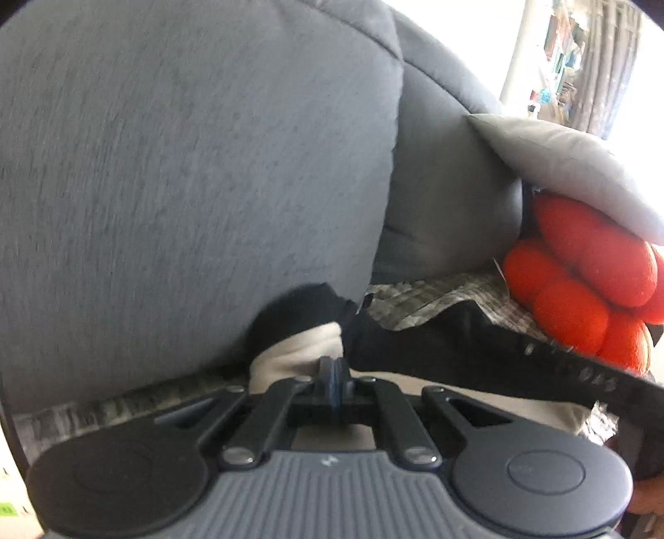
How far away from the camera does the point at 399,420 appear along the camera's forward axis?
0.079 meters

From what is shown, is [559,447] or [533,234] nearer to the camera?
[559,447]

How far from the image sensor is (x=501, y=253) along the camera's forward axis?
52.1cm

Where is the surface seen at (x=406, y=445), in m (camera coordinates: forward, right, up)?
(0.066, 0.018, -0.036)

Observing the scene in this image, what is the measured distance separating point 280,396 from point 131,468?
0.178 feet

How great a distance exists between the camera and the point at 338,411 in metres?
0.106

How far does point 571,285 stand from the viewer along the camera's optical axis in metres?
0.387

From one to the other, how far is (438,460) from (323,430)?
5.5 centimetres

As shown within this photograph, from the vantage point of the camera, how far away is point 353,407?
4.18 inches

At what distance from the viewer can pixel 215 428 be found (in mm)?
73

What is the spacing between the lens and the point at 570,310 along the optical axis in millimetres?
375

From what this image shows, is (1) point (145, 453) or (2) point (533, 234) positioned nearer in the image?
(1) point (145, 453)

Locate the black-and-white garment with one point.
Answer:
(316, 332)

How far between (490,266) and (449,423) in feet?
1.753

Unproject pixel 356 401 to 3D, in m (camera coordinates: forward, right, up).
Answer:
(0.108, 0.010, -0.040)

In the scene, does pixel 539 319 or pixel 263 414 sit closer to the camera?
pixel 263 414

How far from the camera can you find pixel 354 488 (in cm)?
5.2

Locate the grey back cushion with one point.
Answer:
(187, 166)

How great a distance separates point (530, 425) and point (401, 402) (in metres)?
0.041
